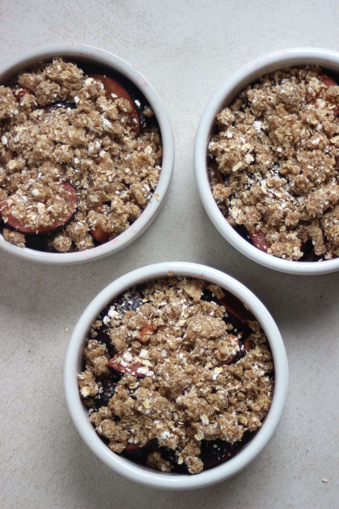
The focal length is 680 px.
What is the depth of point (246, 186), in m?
0.362
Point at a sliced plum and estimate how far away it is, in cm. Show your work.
Position in the image: (121, 94)
Opposite edges: (100, 74), (141, 123)
Size in the image = sqrt((141 - 100)**2 + (123 - 74)**2) = 64 px
Actual size ~ 3.5 cm
Depth = focal length * actual size / size in the image = 680 * 3.5 / 64 = 37.2 cm
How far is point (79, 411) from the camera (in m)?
0.355
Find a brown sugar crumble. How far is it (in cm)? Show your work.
Position in the image: (174, 373)
Opposite edges: (89, 338), (265, 412)
Size in the image = sqrt((265 - 89)**2 + (412 - 338)**2) = 191 px
Actual size ~ 10.0 cm
Depth = focal length * actual size / size in the image = 680 * 10.0 / 191 = 35.6 cm
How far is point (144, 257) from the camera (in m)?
0.410
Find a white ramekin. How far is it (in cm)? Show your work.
Position in the image: (141, 470)
Opposite edges: (149, 265), (198, 486)
Size in the image = sqrt((198 - 149)**2 + (486 - 265)**2) = 226 px
Actual size ~ 11.9 cm
Depth = focal length * actual size / size in the image = 680 * 11.9 / 226 = 35.8 cm
